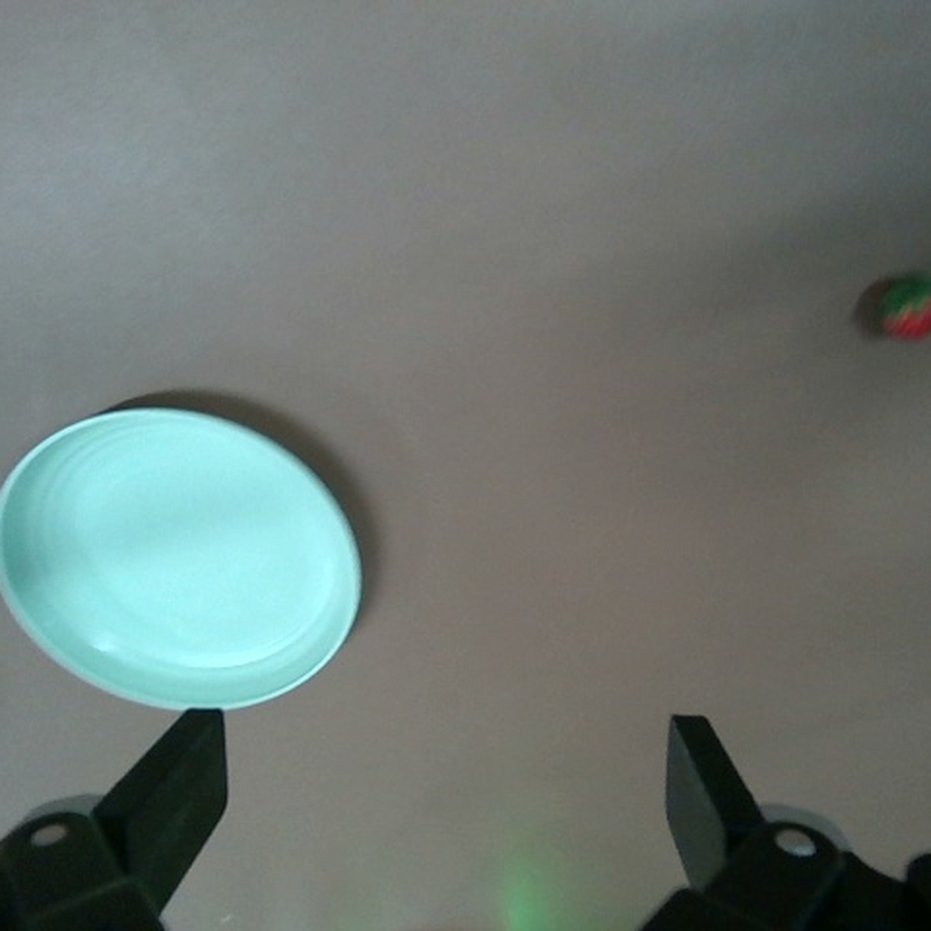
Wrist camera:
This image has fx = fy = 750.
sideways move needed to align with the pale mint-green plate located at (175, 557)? 176 millimeters left
